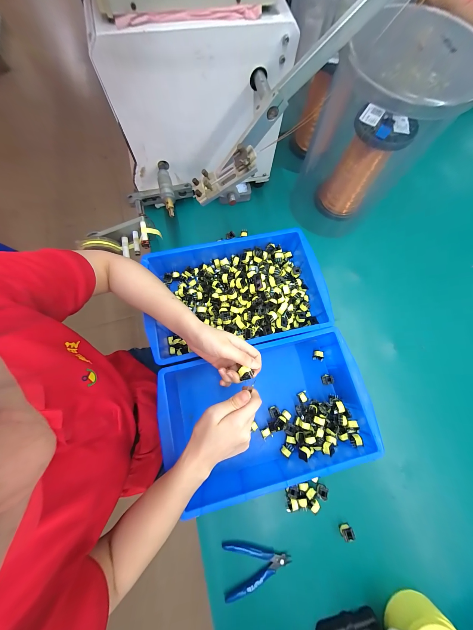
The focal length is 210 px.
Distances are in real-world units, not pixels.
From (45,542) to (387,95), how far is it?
2.201ft

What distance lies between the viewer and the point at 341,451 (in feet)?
1.266

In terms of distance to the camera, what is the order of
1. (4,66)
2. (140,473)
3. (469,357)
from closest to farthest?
(140,473)
(469,357)
(4,66)

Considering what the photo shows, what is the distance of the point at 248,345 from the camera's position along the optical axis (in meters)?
0.335

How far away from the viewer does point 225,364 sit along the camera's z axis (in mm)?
343

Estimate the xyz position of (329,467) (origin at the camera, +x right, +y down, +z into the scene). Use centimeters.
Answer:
(15.4, 25.2, 34.6)

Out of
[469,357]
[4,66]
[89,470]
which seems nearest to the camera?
[89,470]

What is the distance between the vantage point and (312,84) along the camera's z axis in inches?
18.96

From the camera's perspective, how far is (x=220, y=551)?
0.374 meters

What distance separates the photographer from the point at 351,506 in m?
0.390

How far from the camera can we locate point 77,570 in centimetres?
21.9

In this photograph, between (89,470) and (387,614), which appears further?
(387,614)

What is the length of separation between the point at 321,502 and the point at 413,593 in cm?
19.9

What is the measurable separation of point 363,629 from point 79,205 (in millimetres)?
2224

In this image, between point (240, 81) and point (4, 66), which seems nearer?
point (240, 81)

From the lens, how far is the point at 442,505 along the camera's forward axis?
450mm

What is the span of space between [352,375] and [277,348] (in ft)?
0.504

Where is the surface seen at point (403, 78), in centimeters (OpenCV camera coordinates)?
(27.7, -39.3, 34.7)

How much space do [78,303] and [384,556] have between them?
2.195 feet

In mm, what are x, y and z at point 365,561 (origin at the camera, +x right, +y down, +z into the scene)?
(228, 434, 368)

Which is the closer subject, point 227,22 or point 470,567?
point 227,22

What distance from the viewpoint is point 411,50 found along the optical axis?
322mm

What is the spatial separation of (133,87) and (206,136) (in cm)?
14.3
